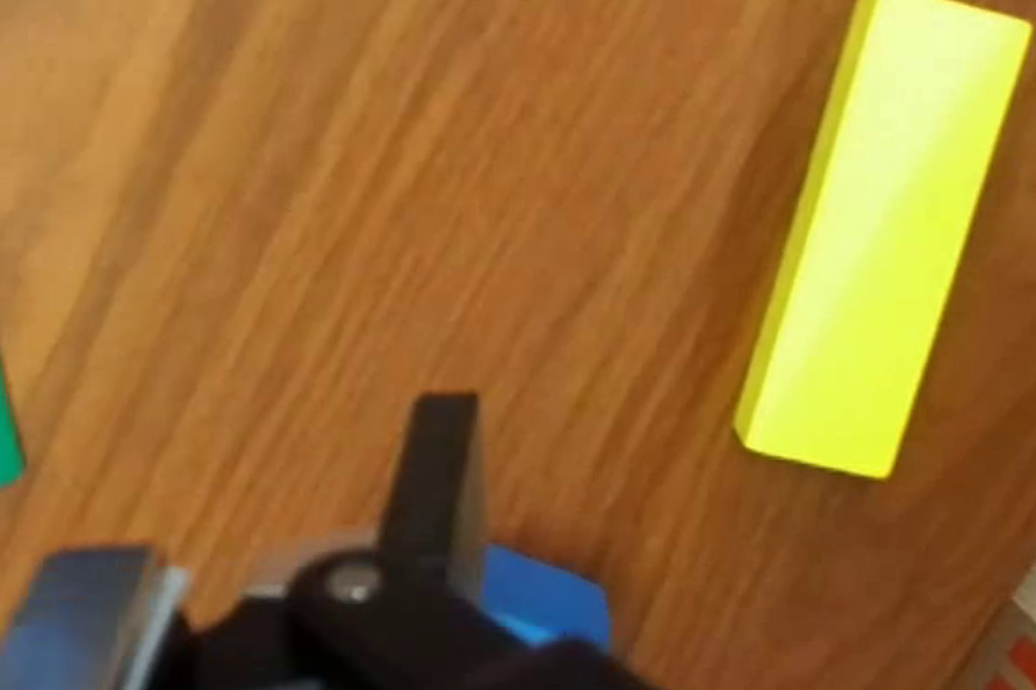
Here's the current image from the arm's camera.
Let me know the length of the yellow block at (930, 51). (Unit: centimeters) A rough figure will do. 9 centimeters end to end.
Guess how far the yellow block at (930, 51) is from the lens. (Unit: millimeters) Around 249 millimeters.
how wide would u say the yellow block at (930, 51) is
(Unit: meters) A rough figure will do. I'd estimate 0.03 meters.
